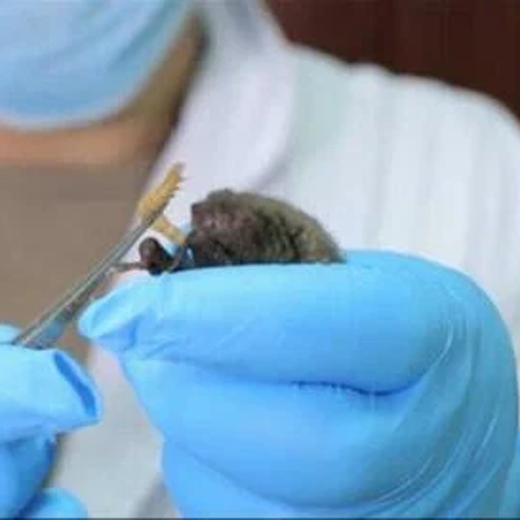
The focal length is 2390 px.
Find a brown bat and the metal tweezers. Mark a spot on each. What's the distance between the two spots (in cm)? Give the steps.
Brown bat: at (242, 235), depth: about 55.0 cm
Metal tweezers: at (79, 294), depth: about 53.0 cm
Difference in the image plane: about 4.0 cm
Depth difference = 55.0 - 53.0 = 2.0 cm
Total distance = sqrt(difference in the image plane^2 + depth difference^2) = sqrt(4.0^2 + 2.0^2) = 4.5 cm
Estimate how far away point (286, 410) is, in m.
0.559
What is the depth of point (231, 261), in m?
0.556
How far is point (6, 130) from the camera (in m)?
0.699
